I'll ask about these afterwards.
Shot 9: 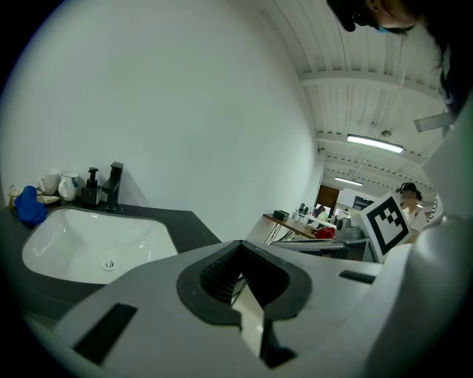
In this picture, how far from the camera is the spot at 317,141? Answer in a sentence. The spot at 317,141 appears at a camera distance of 269.7 centimetres.
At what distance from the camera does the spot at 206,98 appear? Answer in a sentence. The camera is separated from the spot at 206,98 by 48.0 centimetres.
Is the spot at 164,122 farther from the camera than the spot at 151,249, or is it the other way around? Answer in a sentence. From the camera's viewpoint, the farther of the spot at 164,122 and the spot at 151,249 is the spot at 164,122.
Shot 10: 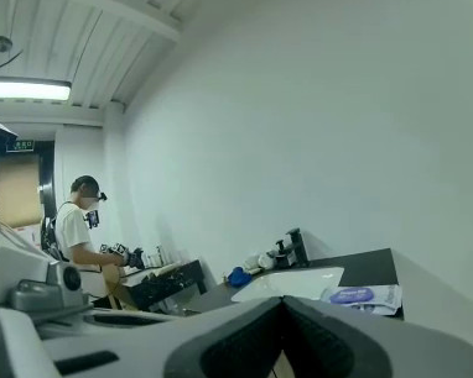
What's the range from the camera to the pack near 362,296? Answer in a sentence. The range from the camera to the pack near 362,296 is 31.7 centimetres.
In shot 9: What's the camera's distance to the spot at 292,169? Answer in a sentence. Measured from the camera, the spot at 292,169 is 159.5 centimetres away.
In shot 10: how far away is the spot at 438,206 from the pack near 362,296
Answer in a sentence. The distance from the pack near 362,296 to the spot at 438,206 is 53.9 centimetres.
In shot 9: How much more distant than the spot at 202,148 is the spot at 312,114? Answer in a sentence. The depth of the spot at 312,114 exceeds that of the spot at 202,148 by 131.8 centimetres.
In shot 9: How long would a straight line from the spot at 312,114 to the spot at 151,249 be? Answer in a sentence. Measured point to point, the spot at 312,114 and the spot at 151,249 are 307.8 centimetres apart.
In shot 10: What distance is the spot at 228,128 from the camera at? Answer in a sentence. From where the picture was taken, the spot at 228,128 is about 114.7 centimetres away.
